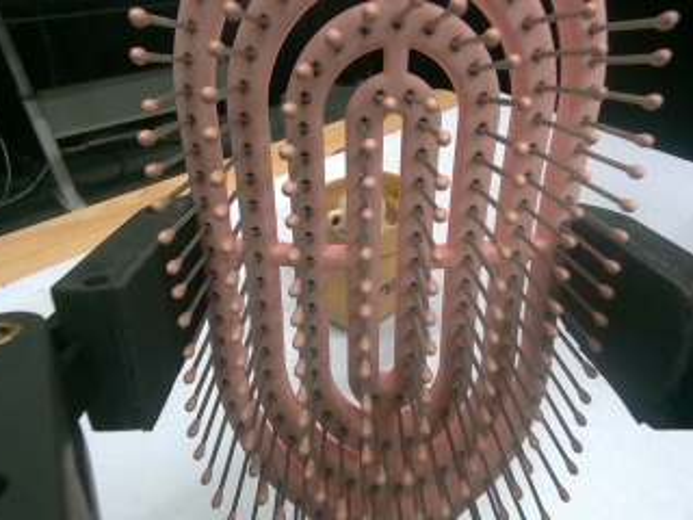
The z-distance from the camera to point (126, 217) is 43.4 centimeters.
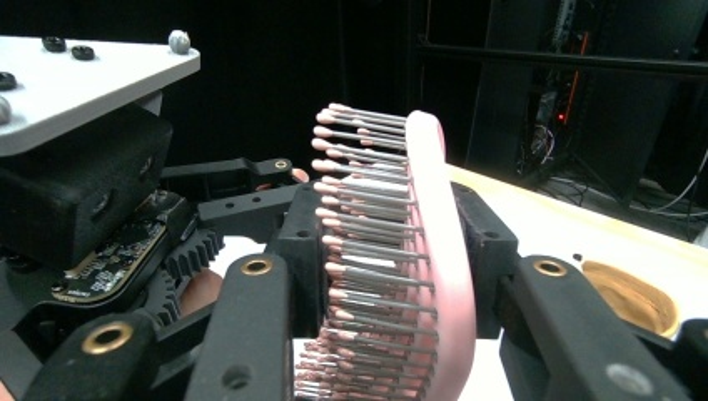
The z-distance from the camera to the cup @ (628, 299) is 25.3 centimeters.
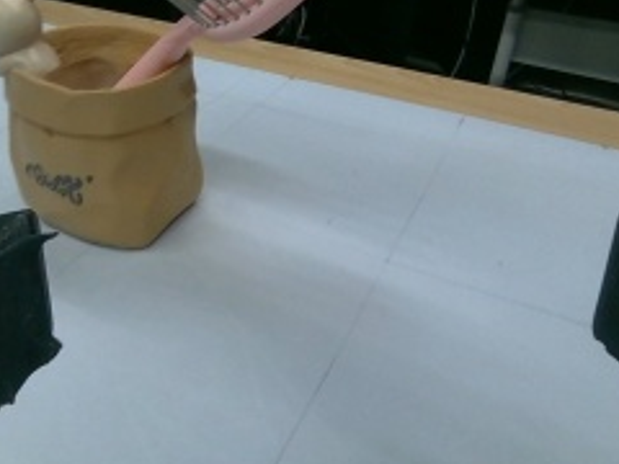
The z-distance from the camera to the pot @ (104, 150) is 21.1 centimeters.
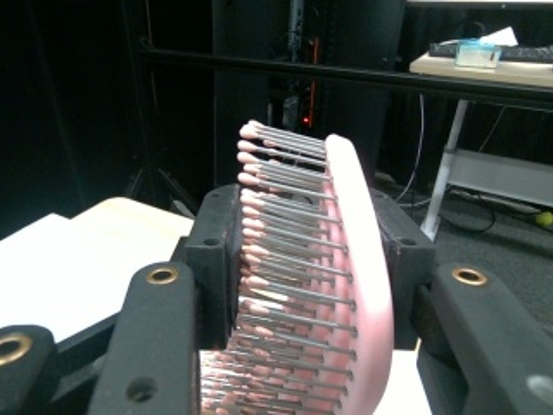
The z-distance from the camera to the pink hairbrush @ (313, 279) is 9.0 centimeters.
